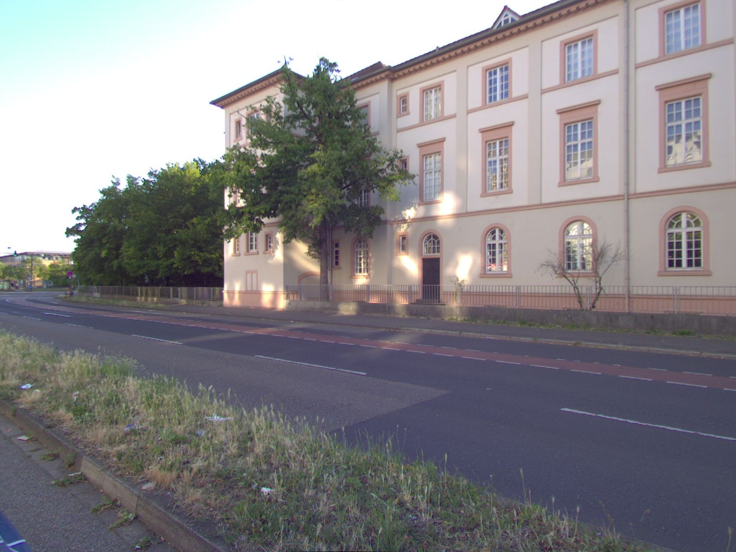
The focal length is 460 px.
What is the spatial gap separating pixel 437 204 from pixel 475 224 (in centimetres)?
242

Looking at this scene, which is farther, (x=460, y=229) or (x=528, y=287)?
(x=460, y=229)

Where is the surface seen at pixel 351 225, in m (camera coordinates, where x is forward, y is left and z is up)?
(22.60, 0.84, 2.41)

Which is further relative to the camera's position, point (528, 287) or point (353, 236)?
point (353, 236)

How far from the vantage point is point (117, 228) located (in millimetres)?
36694

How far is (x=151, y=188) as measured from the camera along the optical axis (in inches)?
1337

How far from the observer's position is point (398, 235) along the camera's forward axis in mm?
25234

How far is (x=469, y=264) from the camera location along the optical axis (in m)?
22.5

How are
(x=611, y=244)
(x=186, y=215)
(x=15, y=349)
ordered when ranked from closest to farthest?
(x=15, y=349)
(x=611, y=244)
(x=186, y=215)

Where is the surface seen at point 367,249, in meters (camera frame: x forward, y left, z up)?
(26.06, 0.06, 1.49)

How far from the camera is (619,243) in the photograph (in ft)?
60.7

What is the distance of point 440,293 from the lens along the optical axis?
23533mm

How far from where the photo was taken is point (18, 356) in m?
7.56

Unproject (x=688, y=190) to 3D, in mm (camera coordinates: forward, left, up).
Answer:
(17091, -11456, 2984)

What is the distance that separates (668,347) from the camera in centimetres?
1139

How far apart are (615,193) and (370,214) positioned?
10550 mm

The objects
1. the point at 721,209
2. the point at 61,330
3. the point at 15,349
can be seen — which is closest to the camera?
the point at 15,349

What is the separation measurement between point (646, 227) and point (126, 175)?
38.6 meters

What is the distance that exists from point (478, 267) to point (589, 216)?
16.9 feet

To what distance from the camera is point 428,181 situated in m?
24.5

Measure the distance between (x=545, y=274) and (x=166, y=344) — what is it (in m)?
15.6

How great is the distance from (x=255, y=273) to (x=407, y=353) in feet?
58.9
